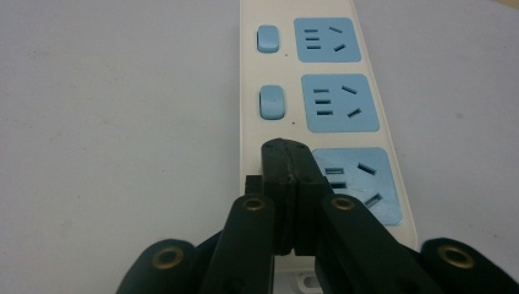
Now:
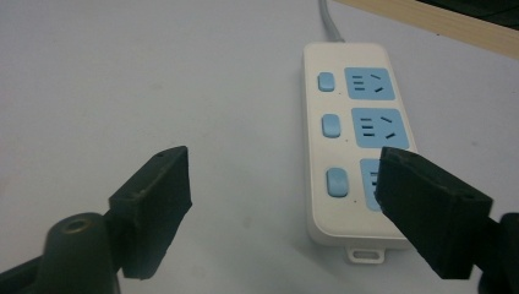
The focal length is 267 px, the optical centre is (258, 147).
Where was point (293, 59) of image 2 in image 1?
[232, 11]
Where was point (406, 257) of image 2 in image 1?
hidden
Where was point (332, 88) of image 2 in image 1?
[276, 48]
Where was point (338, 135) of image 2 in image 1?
[281, 116]
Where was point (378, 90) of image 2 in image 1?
[339, 48]
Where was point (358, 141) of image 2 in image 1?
[309, 123]
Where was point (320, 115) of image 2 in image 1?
[257, 88]
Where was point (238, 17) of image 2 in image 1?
out of view
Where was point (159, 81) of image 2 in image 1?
[45, 46]
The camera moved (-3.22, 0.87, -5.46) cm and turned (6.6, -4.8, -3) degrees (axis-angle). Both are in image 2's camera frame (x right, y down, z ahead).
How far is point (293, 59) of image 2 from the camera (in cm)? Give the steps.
Same point in image 1: (232, 11)
Lens distortion: small
Without the rotation = (232, 11) rotated by (-6.6, 4.8, 3) degrees = (261, 48)
Disparity in x = 261 − 293 = -32 px
Pixels from centre = 261 − 258 = 3 px
Depth = (focal length × move right − pixels from centre × move ahead) / disparity = (267 × (-3.22) − 3 × (-5.46)) / (-32) = (-859.74 − (-16.38)) / (-32) = -843.36 / (-32) = 26.4 cm
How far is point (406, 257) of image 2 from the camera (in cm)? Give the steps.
Same point in image 1: hidden, so can't triangulate
Estimated depth ≈ 16.5 cm
